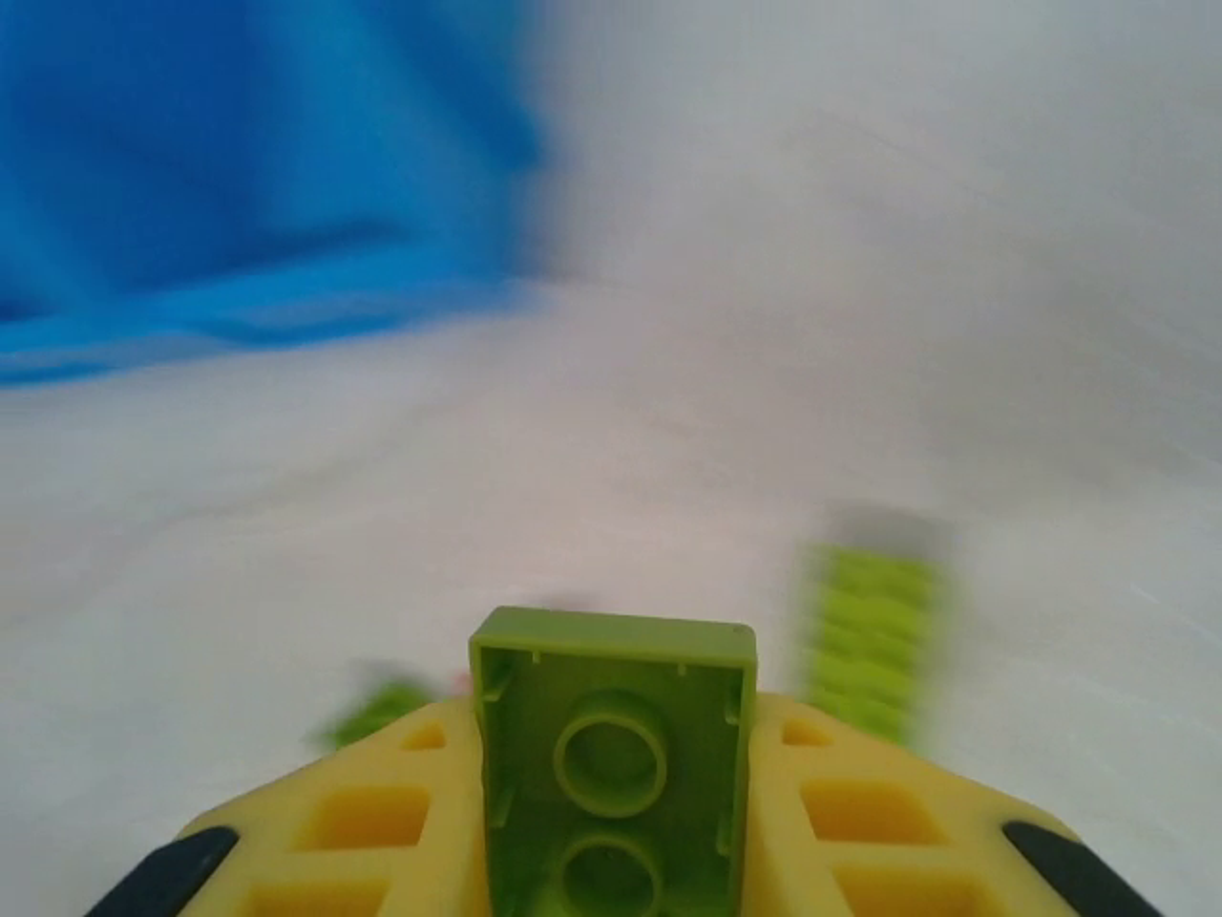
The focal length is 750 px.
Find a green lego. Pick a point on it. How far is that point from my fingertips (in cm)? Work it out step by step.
Where the fingertips would meet: at (614, 744), depth ≈ 9.3 cm
Green lego: at (871, 600), depth ≈ 18.8 cm
Ahead = object depth − fingertip depth = 18.8 − 9.3 = 9.5 cm
Right of the fingertips ≈ 6.6 cm
Down from the fingertips ≈ 0.0 cm
Total distance = √(ahead² + right² + down²) = √(9.5² + 6.6² + 0.0²) = 11.6 cm
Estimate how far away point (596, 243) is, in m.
0.254
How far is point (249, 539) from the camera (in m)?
0.298
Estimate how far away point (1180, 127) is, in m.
0.191
